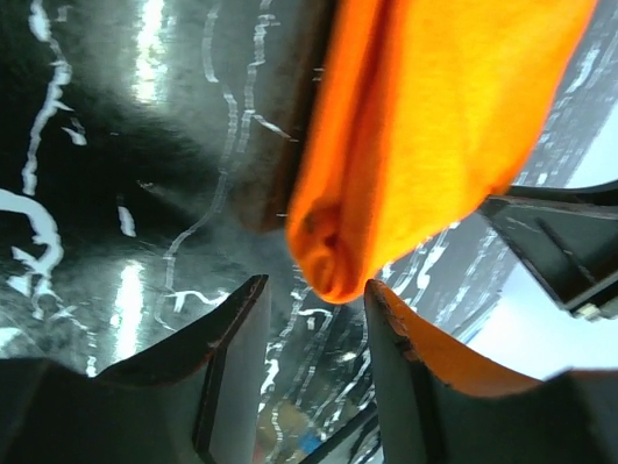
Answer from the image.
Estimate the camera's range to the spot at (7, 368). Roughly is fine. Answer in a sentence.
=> The distance between the lens and the spot at (7, 368) is 3 cm.
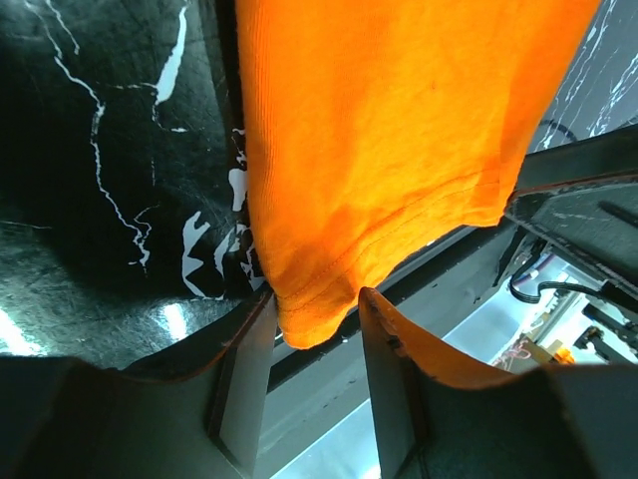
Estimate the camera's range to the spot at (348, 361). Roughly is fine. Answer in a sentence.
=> The distance between the lens and the spot at (348, 361) is 25 cm.
